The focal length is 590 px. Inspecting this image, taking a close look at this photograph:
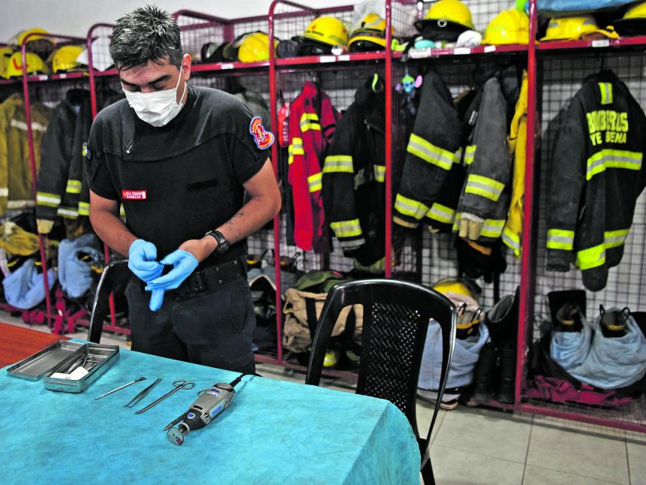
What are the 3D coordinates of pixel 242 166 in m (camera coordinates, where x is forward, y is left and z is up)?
(2.03, 0.28, 0.26)

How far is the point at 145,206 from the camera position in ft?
6.63

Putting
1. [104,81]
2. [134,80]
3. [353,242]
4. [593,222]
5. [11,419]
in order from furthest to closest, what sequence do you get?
[104,81]
[353,242]
[593,222]
[134,80]
[11,419]

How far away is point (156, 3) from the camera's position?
4566 millimetres

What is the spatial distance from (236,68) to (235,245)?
1823 mm

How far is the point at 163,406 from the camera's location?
143 cm

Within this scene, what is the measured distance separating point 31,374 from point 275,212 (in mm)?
959

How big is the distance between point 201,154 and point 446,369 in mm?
1055

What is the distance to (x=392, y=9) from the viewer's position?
3.43m

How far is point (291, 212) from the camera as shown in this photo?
12.0ft

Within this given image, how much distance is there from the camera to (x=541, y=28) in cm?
296

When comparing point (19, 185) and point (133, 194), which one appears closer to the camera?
point (133, 194)

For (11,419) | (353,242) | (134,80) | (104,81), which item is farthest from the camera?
(104,81)

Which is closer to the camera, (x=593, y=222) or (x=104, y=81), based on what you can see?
(x=593, y=222)

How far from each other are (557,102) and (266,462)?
9.68 ft

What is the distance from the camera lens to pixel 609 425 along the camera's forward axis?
2.94 meters

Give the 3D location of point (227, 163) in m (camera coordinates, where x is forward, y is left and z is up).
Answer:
(2.03, 0.33, 0.27)

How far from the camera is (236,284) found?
2.08 metres

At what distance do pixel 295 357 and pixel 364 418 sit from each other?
2.46 metres

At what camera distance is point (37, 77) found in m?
4.32

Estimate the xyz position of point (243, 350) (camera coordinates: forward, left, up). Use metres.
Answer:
(2.07, 0.28, -0.38)

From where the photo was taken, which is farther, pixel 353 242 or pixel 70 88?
pixel 70 88

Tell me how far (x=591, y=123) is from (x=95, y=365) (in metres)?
2.49
